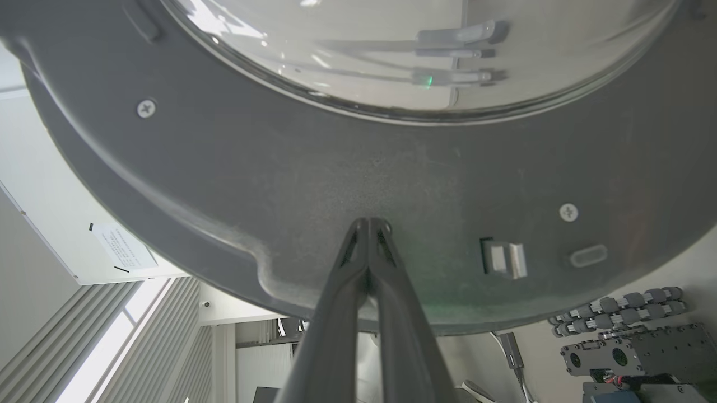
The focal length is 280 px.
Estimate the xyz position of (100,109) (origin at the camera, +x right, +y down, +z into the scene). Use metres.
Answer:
(-0.116, -0.041, 0.120)

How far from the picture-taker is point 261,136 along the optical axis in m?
0.124

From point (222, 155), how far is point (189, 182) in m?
0.018

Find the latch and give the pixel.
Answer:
(503, 258)

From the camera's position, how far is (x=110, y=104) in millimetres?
121

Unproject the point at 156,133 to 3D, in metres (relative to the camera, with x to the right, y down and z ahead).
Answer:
(-0.088, -0.029, 0.120)

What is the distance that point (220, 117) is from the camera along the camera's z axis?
4.83 inches

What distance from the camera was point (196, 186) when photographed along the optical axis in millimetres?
118

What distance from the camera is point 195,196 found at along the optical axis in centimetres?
11.8

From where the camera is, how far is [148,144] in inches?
4.70

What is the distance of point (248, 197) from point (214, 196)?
15 millimetres

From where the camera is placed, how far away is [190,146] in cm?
11.8

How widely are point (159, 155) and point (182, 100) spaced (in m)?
0.027

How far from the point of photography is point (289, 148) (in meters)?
0.124

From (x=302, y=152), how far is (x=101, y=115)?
0.303 feet
